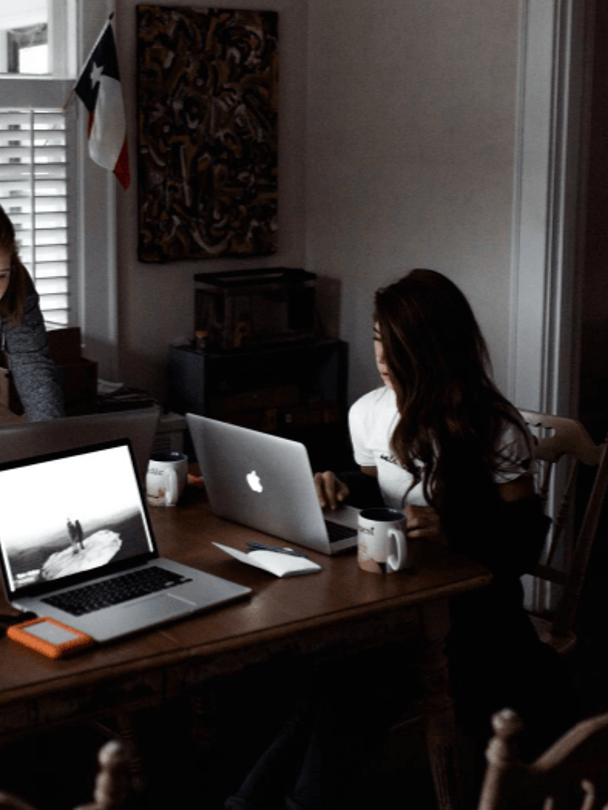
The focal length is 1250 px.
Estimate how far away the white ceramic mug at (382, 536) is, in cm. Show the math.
Edge pixels: (382, 507), (382, 573)
True span: about 12.0 cm
Span in the image = 573 - 507 = 66 px
Depth = focal length * true span / span in the image = 1250 * 12.0 / 66 = 227.3 cm
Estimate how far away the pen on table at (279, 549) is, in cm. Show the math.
Edge pixels: (247, 548), (305, 555)
True span: about 11.2 cm
Span in the image = sqrt((305 - 247)^2 + (555 - 548)^2) = 58 px
Depth = focal length * true span / span in the image = 1250 * 11.2 / 58 = 241.4 cm
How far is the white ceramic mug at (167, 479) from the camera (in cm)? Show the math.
Edge pixels: (167, 452), (167, 506)
True span: about 12.0 cm
Span in the image = 506 - 452 = 54 px
Depth = focal length * true span / span in the image = 1250 * 12.0 / 54 = 277.8 cm
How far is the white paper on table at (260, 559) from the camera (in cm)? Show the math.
Edge pixels: (216, 547), (320, 567)
True span: about 19.8 cm
Span in the image = sqrt((320 - 216)^2 + (567 - 547)^2) = 106 px
Depth = focal length * true span / span in the image = 1250 * 19.8 / 106 = 233.5 cm
